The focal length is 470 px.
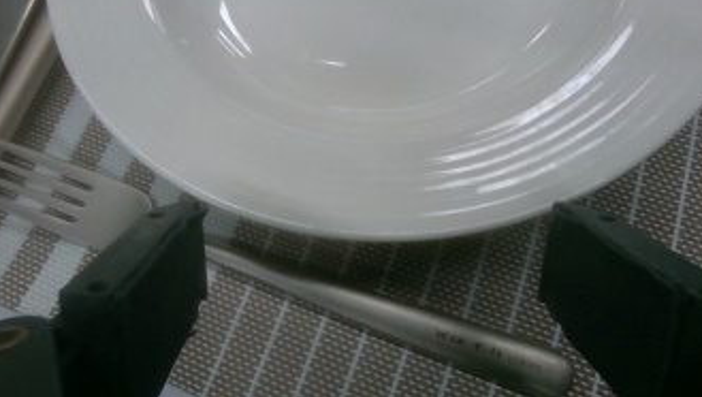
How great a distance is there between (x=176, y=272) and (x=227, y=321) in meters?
0.066

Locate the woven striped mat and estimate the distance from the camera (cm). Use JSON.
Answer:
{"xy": [688, 184], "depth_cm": 14.2}

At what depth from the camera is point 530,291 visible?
14.0 centimetres

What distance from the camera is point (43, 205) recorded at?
0.153 meters

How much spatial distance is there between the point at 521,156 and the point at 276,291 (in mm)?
80

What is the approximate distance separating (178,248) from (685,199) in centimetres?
14.3

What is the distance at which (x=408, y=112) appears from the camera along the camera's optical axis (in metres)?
0.140

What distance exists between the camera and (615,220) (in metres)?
0.086

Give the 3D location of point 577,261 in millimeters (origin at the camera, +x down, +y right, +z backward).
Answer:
(11, 41, -86)

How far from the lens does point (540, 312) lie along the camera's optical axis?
13.8 cm

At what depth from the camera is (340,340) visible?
0.137 metres

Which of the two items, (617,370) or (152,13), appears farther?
(152,13)

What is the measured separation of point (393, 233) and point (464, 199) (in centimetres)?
1.9

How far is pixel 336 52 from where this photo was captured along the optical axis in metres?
0.155

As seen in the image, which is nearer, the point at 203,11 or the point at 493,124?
the point at 493,124

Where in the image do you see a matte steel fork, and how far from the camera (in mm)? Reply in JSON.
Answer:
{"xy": [408, 321], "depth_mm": 135}

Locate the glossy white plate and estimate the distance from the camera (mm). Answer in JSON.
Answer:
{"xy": [412, 75], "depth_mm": 150}

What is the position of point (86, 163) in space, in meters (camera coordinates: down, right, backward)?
(-0.012, -0.093, -0.158)

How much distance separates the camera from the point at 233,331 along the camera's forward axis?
14.0 centimetres

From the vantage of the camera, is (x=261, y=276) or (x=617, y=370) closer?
(x=617, y=370)
